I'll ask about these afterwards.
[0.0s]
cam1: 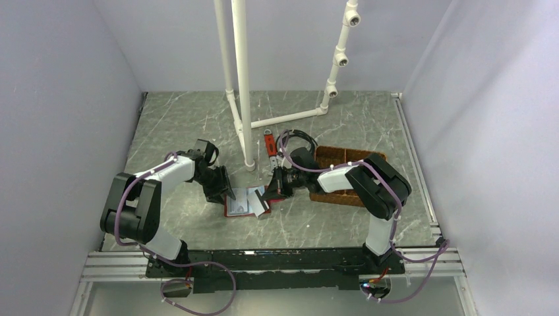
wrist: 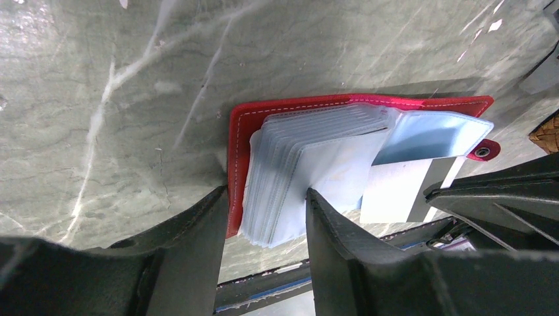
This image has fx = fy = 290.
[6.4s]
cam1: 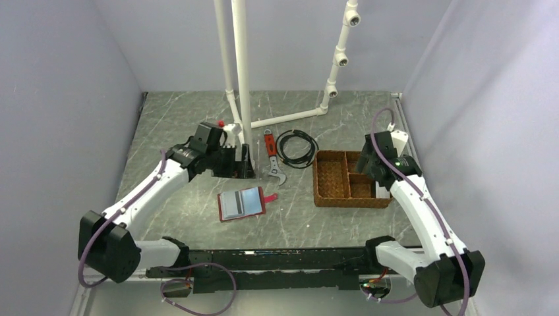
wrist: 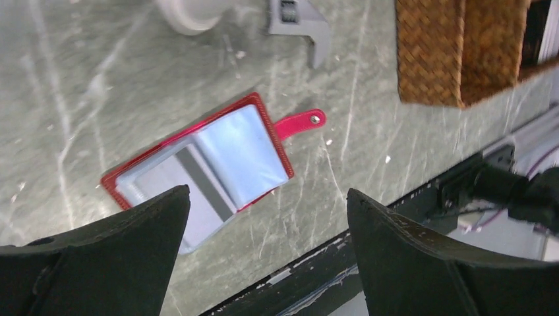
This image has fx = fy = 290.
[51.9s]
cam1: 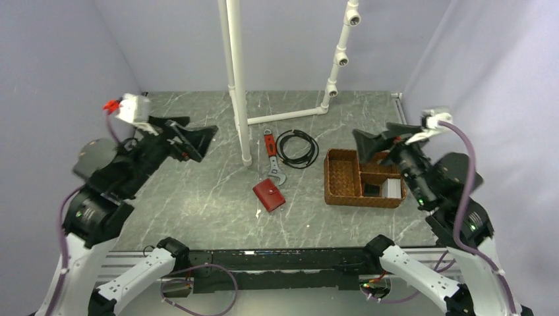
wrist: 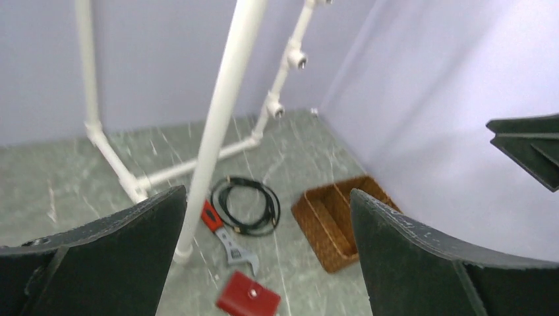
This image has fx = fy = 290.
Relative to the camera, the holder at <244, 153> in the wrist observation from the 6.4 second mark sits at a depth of 276 mm.
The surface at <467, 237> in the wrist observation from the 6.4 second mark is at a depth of 545 mm.
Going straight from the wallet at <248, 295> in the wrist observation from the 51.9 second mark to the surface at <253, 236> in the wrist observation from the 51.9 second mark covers 147 mm.
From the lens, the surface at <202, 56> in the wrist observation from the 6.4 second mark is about 249 mm away.
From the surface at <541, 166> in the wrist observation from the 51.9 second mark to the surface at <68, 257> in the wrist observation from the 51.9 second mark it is 428 mm.
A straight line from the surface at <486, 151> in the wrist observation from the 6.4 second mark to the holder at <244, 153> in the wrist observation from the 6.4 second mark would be 460 mm long.
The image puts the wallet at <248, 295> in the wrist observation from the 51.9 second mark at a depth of 531 mm.
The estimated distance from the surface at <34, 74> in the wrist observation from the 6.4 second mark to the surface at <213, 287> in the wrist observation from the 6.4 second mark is 259 mm.
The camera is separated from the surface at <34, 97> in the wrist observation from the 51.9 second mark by 571 mm.
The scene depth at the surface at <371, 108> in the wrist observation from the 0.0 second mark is 142 mm.
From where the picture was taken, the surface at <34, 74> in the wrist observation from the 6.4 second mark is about 202 mm away.
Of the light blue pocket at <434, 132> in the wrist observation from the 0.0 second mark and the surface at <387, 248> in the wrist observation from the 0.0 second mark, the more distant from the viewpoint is the light blue pocket at <434, 132> in the wrist observation from the 0.0 second mark.
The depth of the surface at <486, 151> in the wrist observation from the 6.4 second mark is 500 mm.
